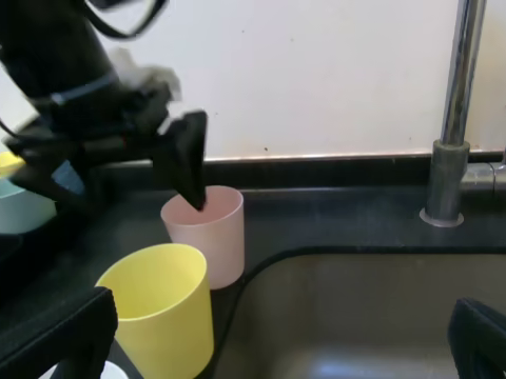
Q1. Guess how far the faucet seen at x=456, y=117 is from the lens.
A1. Roughly 347 millimeters

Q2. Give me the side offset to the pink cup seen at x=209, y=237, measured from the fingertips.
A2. 69 millimeters to the left

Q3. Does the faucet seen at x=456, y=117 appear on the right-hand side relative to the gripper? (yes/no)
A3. Yes

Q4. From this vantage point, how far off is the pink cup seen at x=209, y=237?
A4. Roughly 296 millimeters

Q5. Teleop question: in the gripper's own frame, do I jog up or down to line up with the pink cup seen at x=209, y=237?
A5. Down

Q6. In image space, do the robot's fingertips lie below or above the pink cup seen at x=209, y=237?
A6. Below

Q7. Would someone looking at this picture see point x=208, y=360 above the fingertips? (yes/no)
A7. No

